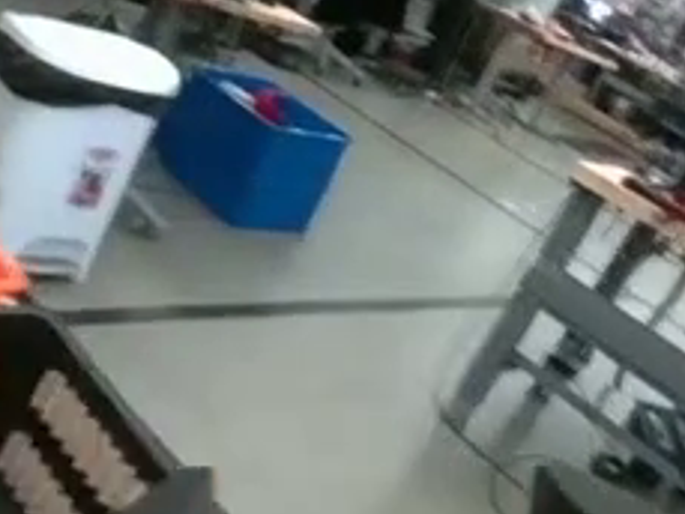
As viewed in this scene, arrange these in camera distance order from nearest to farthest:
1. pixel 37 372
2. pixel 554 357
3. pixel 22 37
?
pixel 37 372 → pixel 22 37 → pixel 554 357

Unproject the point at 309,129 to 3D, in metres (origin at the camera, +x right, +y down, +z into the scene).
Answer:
(-0.110, -0.403, 3.186)

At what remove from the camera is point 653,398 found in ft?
9.137

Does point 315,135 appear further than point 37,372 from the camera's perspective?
Yes

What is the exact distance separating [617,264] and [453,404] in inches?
22.86

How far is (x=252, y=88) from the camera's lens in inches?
131.90

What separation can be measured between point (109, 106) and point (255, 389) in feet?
2.523

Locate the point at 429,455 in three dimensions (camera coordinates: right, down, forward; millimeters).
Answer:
(221, 514, 2496)

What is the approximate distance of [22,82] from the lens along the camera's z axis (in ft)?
6.851

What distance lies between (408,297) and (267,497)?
137.4 centimetres

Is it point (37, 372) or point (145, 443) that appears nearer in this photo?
point (145, 443)

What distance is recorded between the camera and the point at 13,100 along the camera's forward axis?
6.895ft

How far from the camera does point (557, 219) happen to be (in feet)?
8.262

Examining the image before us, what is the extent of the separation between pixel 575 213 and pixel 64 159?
1.254 meters

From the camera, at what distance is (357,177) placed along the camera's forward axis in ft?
13.356

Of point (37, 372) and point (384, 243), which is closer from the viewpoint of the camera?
point (37, 372)

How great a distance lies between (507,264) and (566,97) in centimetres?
142.9

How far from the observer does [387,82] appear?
5058 mm

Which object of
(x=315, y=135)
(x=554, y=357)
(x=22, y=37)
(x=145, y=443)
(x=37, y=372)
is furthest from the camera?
(x=315, y=135)

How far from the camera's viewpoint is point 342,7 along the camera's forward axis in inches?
177.79

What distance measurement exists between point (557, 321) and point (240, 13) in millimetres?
1269

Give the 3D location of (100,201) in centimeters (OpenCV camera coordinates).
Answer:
(-58.4, -13.1, 233.1)

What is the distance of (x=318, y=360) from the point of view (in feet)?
8.874
